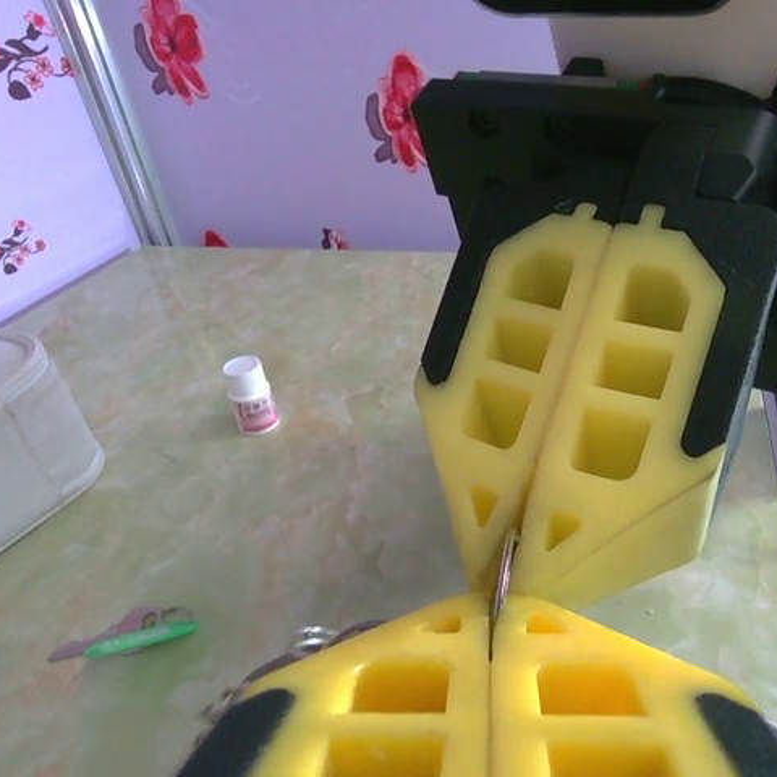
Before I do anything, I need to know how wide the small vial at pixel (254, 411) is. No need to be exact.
About 3 cm.
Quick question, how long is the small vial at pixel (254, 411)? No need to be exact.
About 6 cm.
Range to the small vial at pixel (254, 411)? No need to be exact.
About 44 cm.
